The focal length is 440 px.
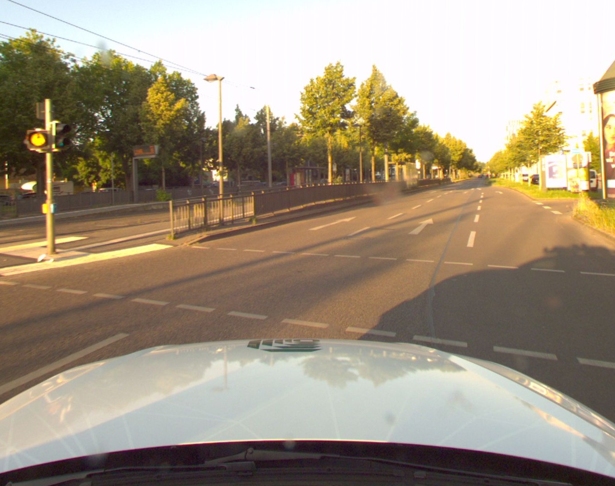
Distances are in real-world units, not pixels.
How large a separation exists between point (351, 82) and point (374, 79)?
933cm

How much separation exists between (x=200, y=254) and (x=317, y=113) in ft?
50.9

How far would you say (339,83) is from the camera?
75.1ft

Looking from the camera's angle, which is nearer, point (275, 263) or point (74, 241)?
point (275, 263)

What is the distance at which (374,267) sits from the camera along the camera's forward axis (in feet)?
25.7

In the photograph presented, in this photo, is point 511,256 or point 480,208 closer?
point 511,256

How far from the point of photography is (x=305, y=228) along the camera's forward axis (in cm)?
1380

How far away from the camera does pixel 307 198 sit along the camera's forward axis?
19308mm

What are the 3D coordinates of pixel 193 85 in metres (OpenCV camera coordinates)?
(-14.02, -18.89, 51.10)

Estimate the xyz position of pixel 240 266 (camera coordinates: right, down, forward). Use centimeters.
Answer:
(-122, 39, 805)

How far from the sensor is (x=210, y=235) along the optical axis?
37.2ft

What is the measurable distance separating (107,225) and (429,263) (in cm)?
1175

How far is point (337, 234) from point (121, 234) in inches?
235

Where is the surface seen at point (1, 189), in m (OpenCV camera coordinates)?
(-38.20, -6.41, 52.24)

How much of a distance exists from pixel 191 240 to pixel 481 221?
33.6 ft

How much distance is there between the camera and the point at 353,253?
9238 millimetres

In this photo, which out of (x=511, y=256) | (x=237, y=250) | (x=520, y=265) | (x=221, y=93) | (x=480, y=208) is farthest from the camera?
(x=480, y=208)

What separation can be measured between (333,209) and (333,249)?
34.6 ft

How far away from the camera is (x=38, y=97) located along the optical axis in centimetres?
3001

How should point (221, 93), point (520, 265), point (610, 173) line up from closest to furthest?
1. point (520, 265)
2. point (221, 93)
3. point (610, 173)

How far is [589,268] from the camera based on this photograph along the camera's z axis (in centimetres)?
795

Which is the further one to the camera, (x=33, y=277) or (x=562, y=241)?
(x=562, y=241)

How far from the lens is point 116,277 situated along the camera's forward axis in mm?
7123
